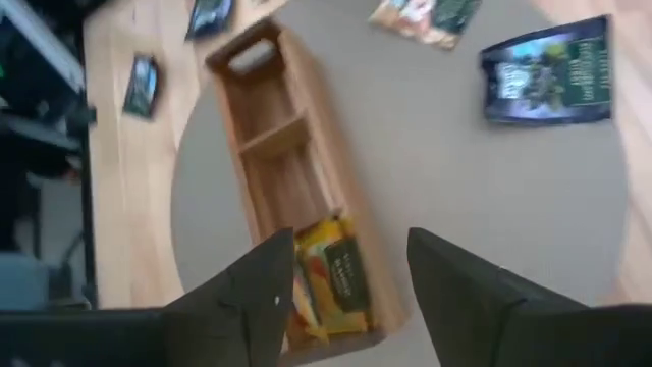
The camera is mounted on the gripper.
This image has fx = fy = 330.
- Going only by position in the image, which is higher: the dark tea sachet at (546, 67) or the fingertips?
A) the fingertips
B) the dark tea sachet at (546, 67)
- B
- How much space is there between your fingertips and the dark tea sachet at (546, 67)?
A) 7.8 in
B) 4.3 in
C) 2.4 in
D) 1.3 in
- A
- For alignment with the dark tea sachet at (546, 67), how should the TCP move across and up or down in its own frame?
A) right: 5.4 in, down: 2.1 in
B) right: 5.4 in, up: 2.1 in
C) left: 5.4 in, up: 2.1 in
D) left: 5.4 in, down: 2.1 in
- B
